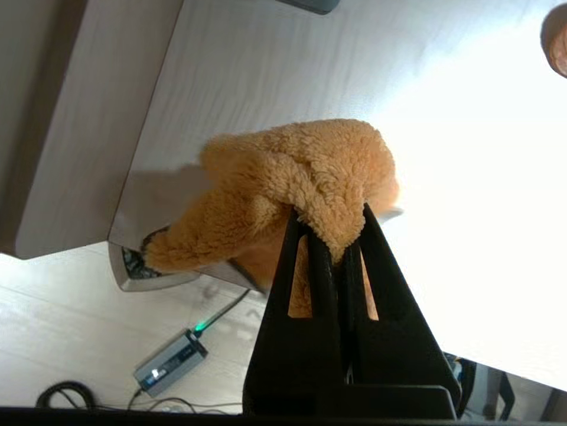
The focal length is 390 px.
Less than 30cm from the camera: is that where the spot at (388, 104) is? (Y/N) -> N
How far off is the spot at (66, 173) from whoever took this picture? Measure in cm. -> about 33.3cm
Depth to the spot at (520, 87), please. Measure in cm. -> about 42.8cm
